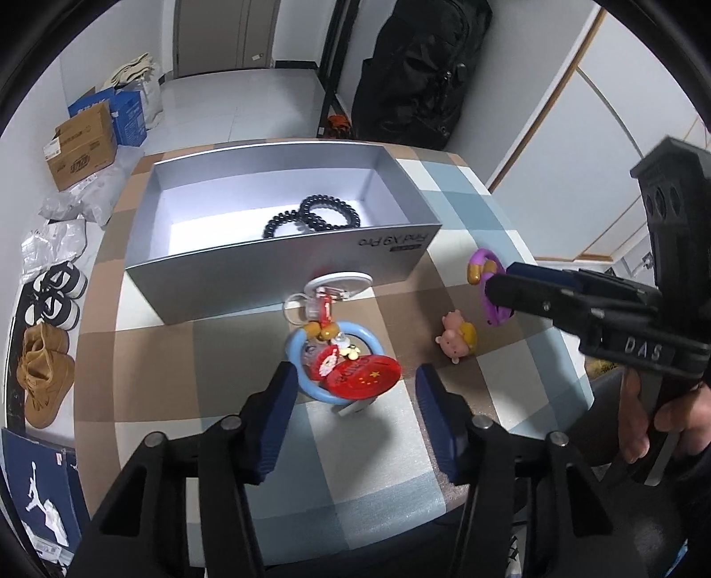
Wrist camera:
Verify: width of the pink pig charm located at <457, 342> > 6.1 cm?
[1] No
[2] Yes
[1]

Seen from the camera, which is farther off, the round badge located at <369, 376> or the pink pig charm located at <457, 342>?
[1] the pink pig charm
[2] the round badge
[1]

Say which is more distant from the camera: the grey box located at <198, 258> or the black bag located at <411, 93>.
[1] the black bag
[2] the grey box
[1]

